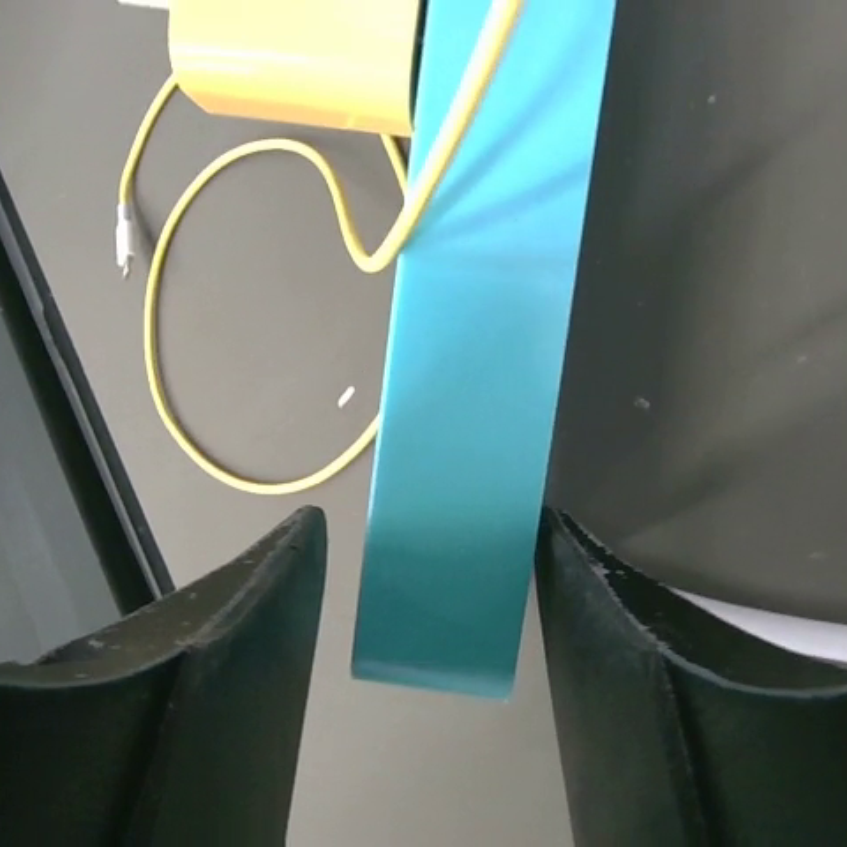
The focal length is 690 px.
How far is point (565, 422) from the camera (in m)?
0.171
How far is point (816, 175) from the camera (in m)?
0.136
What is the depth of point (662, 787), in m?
0.072
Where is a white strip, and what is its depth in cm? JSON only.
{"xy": [837, 643], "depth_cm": 13.9}
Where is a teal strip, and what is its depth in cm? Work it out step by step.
Position in the image: (487, 269)
Edges: (393, 325), (564, 350)
Size in pixels = sqrt((564 - 393)^2 + (350 - 325)^2) = 173 px
Real size ≈ 3.1 cm
Depth = focal length * real size / size in pixels = 690 * 3.1 / 173 = 12.4 cm
